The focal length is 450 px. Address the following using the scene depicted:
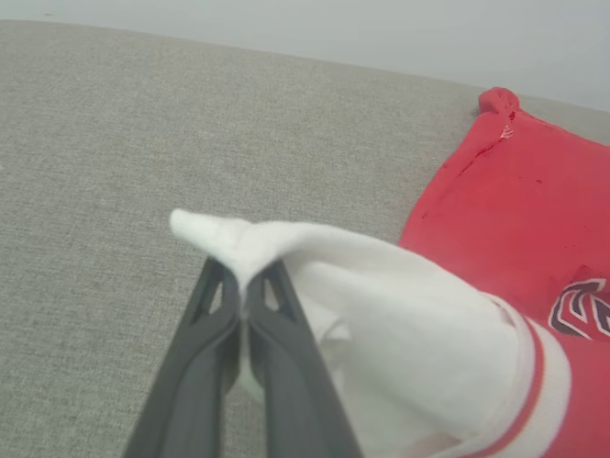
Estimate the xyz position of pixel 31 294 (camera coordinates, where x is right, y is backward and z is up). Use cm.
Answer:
(-12.4, -19.5, -3.0)

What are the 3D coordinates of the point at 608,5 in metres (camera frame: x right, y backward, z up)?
(0.390, -0.586, 0.288)

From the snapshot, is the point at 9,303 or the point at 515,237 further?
the point at 515,237

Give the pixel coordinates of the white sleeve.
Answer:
[380, 333]

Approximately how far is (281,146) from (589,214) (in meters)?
0.199

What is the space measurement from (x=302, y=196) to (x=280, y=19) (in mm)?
425

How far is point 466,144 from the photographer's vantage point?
330mm

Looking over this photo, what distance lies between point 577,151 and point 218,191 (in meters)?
0.262

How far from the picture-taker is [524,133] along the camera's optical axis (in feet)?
1.134

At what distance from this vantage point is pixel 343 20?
601mm

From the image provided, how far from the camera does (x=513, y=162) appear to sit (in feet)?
1.061

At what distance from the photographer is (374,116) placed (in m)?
0.365

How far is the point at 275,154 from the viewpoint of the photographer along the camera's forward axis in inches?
11.67

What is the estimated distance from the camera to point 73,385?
173 mm

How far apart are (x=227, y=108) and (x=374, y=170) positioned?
119 millimetres

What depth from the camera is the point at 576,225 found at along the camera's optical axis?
0.924 ft

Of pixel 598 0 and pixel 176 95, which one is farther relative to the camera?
pixel 598 0

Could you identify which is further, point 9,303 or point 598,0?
point 598,0
